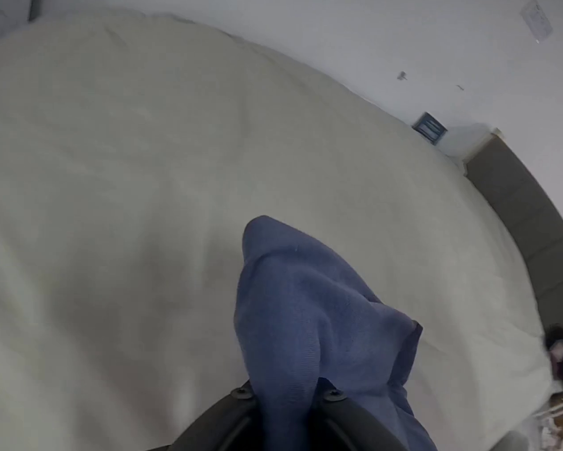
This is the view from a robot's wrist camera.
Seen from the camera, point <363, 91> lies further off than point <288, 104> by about 51.1 cm.
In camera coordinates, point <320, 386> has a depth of 8.9 cm.
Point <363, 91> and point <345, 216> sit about 91.4 cm from each other.
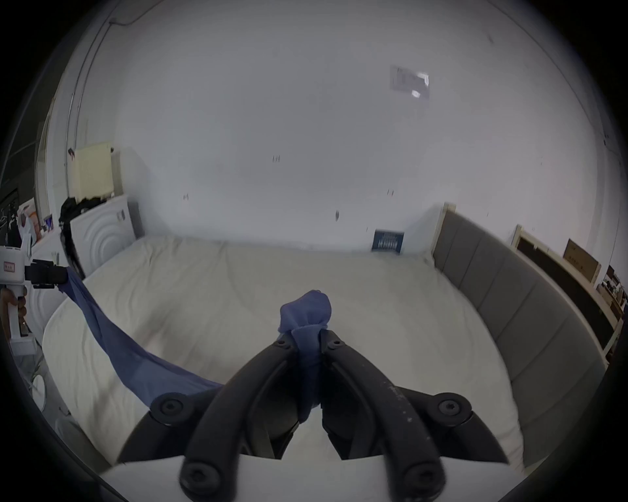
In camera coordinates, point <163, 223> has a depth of 110.9 cm.
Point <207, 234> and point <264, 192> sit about 51.2 cm from each other.
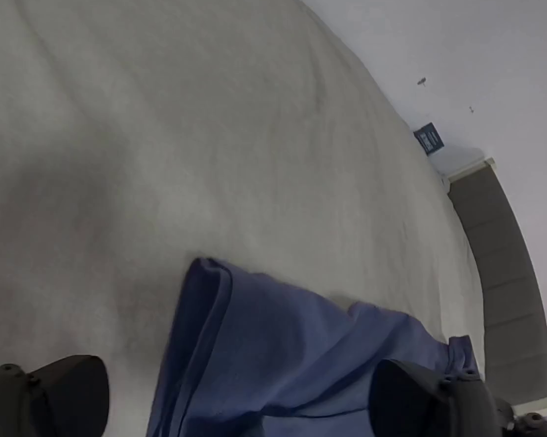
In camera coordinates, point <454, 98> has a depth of 106.6 cm.
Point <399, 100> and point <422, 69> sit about 18.1 cm from each other.
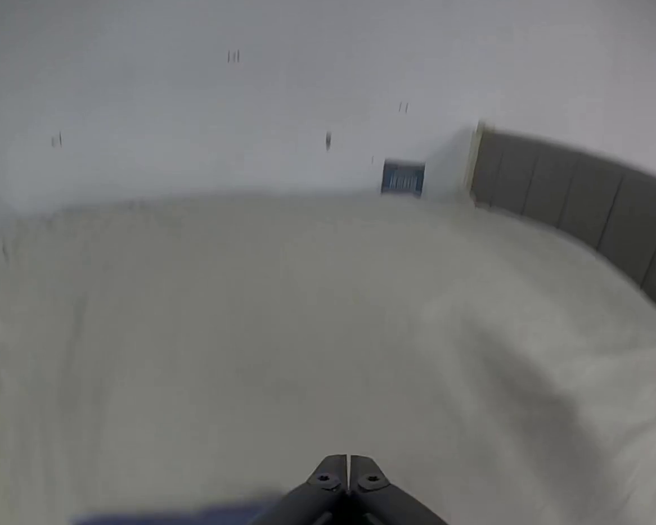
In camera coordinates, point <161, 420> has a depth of 24.4 cm.
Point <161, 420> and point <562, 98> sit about 190.5 cm from each other.
